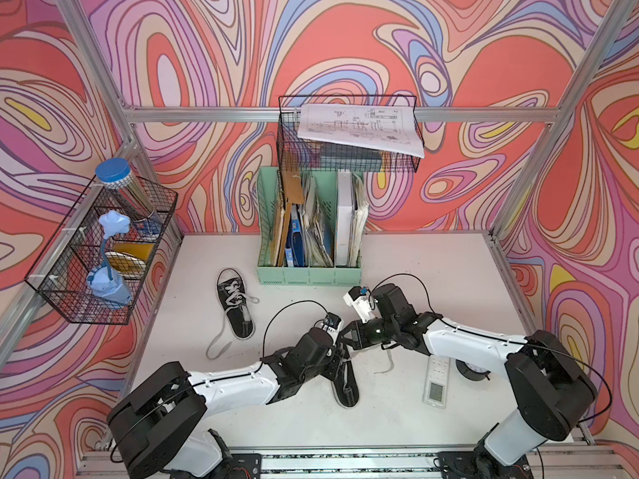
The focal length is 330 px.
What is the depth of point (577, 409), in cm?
45.5
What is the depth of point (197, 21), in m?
0.77
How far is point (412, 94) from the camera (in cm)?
90.0
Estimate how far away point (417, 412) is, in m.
0.84
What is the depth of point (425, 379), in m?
0.88
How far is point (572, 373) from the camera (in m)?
0.47
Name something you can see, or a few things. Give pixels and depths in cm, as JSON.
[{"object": "white book in organizer", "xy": [343, 197], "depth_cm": 94.6}, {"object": "green perforated file organizer", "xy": [323, 183], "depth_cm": 108.0}, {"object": "white printed paper sheet", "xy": [395, 128], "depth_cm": 85.1}, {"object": "yellow tin in basket", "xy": [124, 257], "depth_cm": 71.4}, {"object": "blue lidded jar", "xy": [115, 174], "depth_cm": 70.2}, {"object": "white remote control", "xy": [435, 386], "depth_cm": 86.1}]
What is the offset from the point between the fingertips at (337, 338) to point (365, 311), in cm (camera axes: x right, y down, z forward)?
6.5, -7.7, -5.4
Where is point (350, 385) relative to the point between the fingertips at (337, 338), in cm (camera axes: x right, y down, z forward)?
3.0, 11.4, -1.7
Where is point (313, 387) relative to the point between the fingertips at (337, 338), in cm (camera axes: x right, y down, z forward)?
-6.3, 13.1, 1.5
